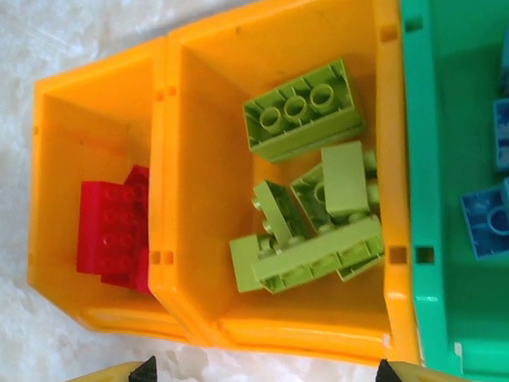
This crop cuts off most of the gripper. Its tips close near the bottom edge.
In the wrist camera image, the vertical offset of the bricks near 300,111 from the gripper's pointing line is 4.0 cm up.
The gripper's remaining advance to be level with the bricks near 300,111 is 16.4 cm.
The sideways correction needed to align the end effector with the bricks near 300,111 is 2.2 cm right.
